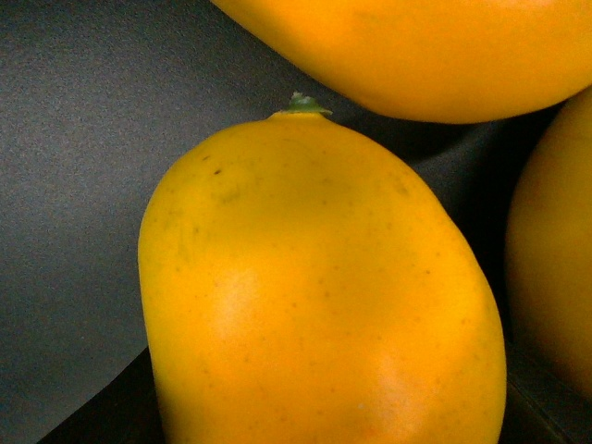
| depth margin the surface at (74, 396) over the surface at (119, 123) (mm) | 23 |
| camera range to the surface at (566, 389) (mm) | 67 |
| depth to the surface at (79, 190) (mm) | 94 |
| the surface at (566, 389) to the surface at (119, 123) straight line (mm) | 110 |
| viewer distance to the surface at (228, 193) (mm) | 56 |
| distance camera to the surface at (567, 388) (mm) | 67 |
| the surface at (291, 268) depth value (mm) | 53 |
